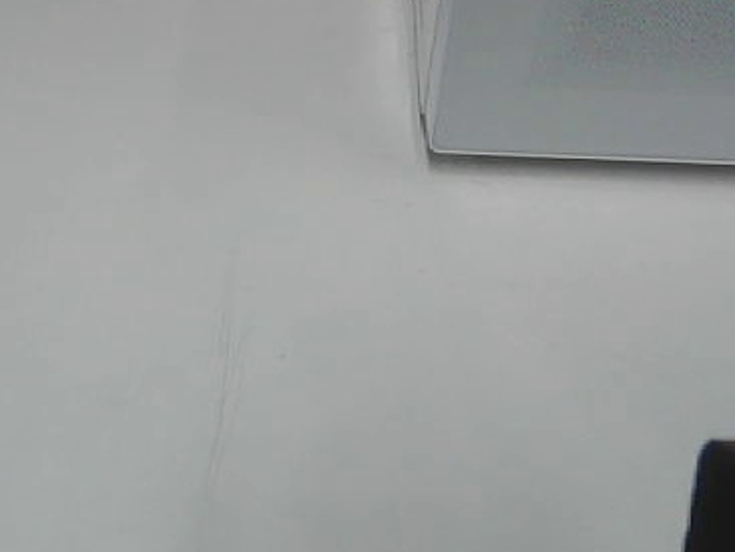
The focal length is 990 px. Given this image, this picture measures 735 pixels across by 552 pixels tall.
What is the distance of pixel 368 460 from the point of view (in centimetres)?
42.8

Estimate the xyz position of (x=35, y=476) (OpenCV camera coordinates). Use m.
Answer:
(-0.141, 0.085, 0.413)

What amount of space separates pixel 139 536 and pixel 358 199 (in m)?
0.22

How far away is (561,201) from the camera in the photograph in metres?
0.54

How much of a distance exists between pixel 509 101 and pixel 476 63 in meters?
0.03

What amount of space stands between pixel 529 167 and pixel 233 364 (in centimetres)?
20.9

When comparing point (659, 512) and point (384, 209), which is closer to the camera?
point (659, 512)

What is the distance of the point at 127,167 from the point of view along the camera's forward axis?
55.1 cm

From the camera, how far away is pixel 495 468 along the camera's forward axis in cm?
42.8

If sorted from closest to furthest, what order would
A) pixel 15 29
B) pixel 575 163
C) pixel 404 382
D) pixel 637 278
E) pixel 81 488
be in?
pixel 81 488
pixel 404 382
pixel 637 278
pixel 575 163
pixel 15 29

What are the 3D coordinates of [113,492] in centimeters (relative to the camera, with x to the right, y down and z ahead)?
(-10.7, 9.1, 41.0)

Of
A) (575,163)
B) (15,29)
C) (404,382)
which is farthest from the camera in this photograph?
(15,29)

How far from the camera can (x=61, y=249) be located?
0.51 meters

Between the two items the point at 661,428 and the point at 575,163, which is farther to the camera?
the point at 575,163

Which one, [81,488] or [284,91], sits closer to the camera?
[81,488]

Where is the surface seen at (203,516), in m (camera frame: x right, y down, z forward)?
(-0.067, 0.099, 0.404)

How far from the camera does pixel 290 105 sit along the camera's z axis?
596mm

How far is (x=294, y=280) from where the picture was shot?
49.8cm

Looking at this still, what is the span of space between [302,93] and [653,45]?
21.0 centimetres

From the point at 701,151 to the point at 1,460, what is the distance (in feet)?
1.26

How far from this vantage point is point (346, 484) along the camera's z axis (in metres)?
0.42

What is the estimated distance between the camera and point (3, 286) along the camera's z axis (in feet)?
1.59

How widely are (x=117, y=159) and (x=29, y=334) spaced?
0.13 meters
